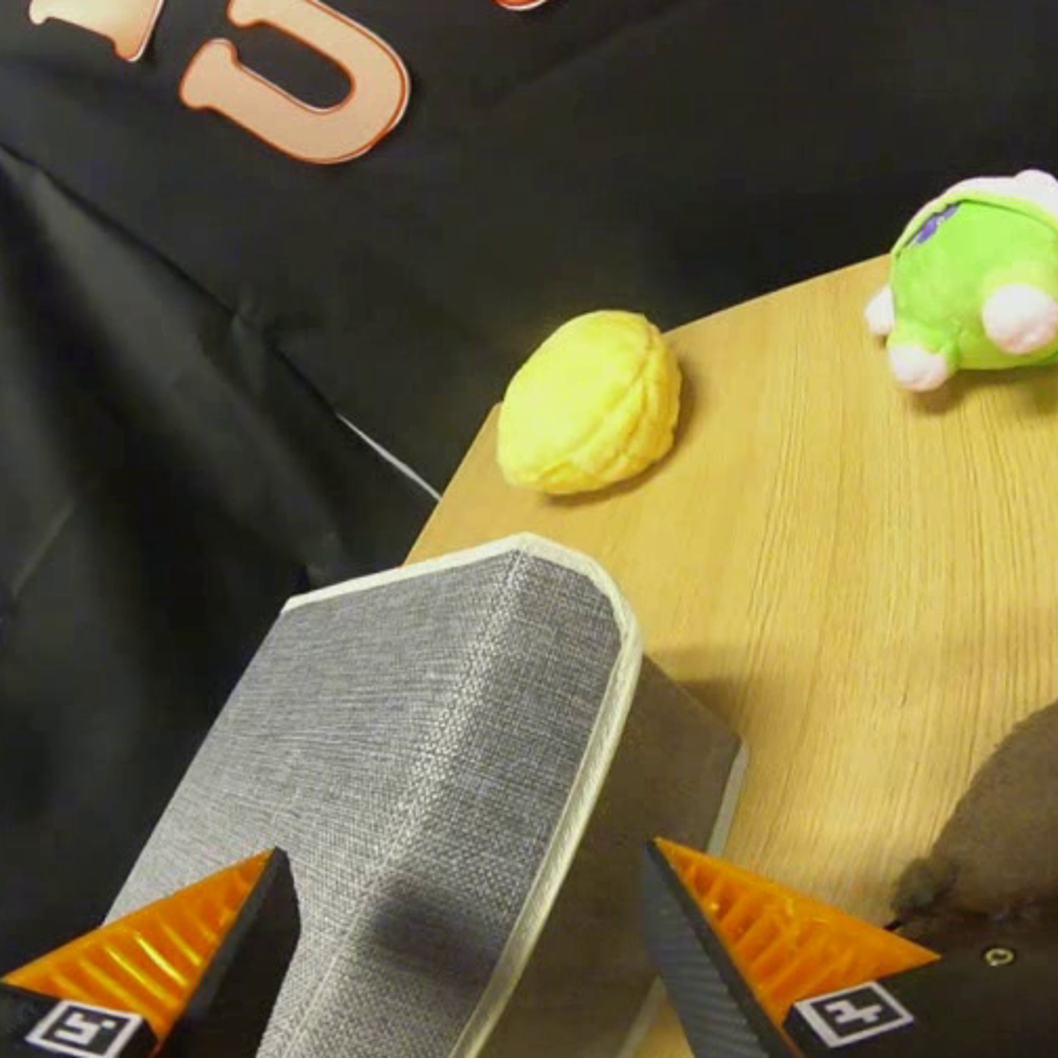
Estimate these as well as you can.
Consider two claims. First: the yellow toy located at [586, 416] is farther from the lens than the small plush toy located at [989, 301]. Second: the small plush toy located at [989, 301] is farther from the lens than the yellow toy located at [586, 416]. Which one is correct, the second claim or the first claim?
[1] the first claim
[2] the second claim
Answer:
[1] the first claim
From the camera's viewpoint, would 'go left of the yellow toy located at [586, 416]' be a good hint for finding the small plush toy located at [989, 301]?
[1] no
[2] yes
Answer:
[1] no
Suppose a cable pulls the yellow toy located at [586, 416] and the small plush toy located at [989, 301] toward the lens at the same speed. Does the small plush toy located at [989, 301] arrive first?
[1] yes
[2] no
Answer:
[1] yes
